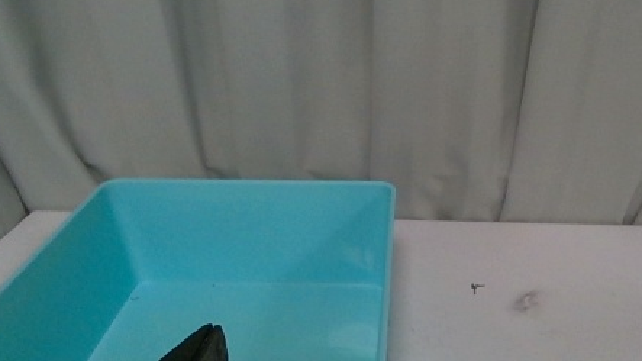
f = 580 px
Question: gap between jaw tips and the teal bin located at (247, 287)?
Answer: ~43.6 centimeters

